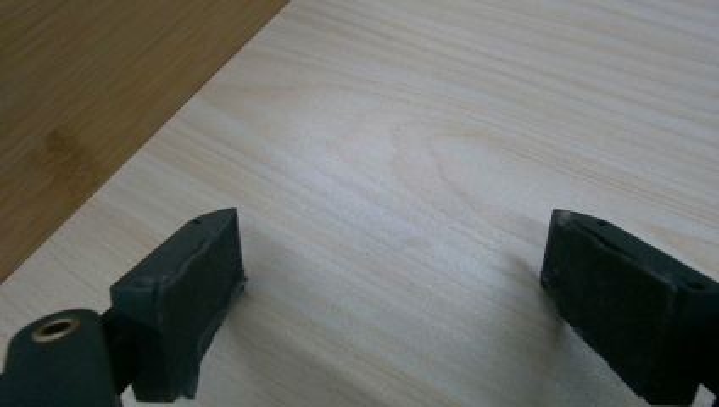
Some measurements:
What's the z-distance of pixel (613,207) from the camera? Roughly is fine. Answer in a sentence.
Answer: That's 4 inches.
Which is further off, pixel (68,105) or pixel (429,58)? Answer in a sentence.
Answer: I think pixel (429,58).
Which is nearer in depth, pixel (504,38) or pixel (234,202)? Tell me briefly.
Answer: Going with pixel (234,202).
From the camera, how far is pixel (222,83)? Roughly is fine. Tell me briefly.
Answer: Roughly 5 inches from the viewpoint.
